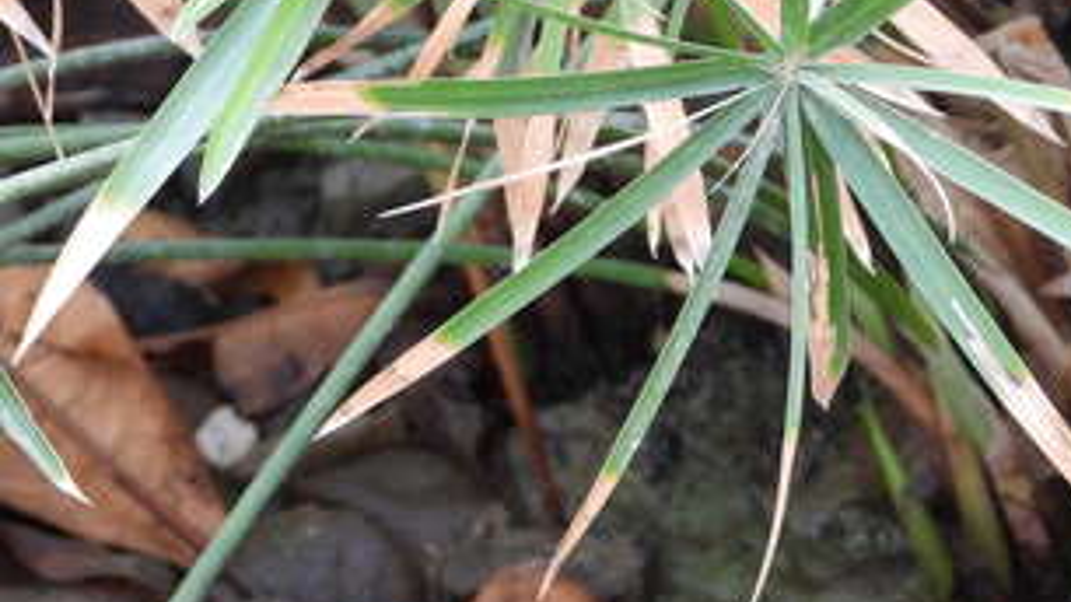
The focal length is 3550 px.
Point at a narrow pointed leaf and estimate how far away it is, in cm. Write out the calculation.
Pixel: (670, 348)
Endpoints: (551, 579), (775, 127)
Apparent span = √((775 - 551)² + (579 - 127)²) = 504 px
Real span ≈ 9.9 cm
Distance = focal length × real span / apparent span = 3550 × 9.9 / 504 = 69.7 cm
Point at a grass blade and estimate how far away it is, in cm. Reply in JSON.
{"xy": [971, 323], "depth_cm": 69.5}
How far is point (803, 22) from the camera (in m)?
0.682
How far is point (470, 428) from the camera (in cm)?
114.6
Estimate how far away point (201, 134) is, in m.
0.672
